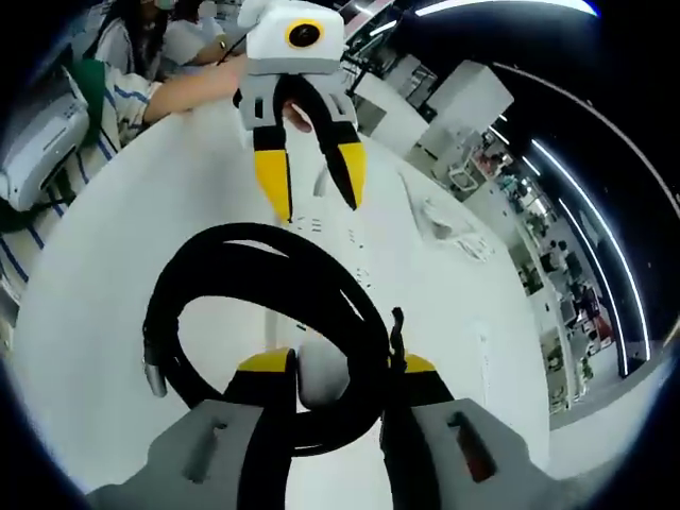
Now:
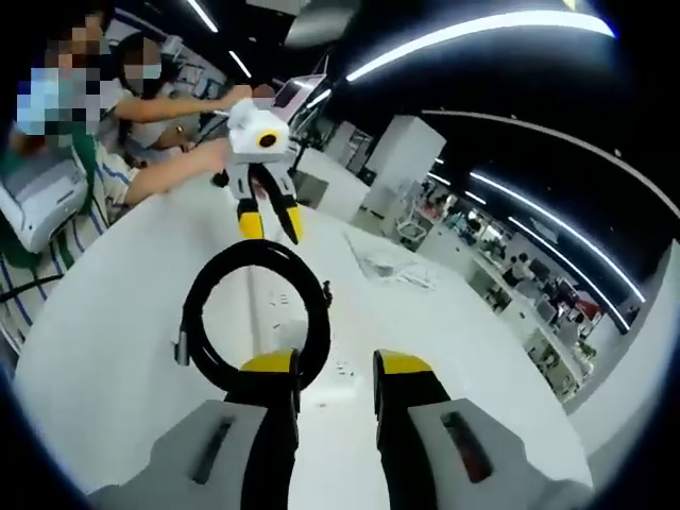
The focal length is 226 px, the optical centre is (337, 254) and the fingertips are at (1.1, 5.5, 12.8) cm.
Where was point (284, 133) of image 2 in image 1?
[333, 27]
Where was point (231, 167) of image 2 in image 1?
[247, 80]
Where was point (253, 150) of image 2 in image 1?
[280, 52]
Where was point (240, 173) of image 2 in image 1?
[262, 89]
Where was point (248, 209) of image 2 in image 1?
[268, 145]
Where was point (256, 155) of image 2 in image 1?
[287, 61]
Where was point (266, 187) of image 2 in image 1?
[309, 112]
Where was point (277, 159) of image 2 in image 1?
[327, 72]
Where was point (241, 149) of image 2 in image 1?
[261, 51]
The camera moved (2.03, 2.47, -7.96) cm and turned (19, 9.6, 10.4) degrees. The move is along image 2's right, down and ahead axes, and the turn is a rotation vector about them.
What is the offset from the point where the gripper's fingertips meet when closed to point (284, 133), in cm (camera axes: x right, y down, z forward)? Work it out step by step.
Match in image 1: (333, 27)
Lens distortion: too large to triangulate
Depth ≈ 25.3 cm
Right of the camera ≈ -6.9 cm
Down from the camera ≈ -15.6 cm
From the fingertips = (right, down, depth) - fingertips = (-6.9, -15.6, 25.3) - (1.1, 5.5, 12.8) = (-8.0, -21.1, 12.5) cm
Between the fingers? no
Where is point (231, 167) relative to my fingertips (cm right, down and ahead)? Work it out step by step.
Match in image 1: (247, 80)
Lens distortion: too large to triangulate
Depth ≈ 25.6 cm
Right of the camera ≈ -14.0 cm
Down from the camera ≈ -11.5 cm
From the fingertips = (right, down, depth) - fingertips = (-14.0, -11.5, 25.6) - (1.1, 5.5, 12.8) = (-15.1, -17.0, 12.8) cm
Between the fingers? no
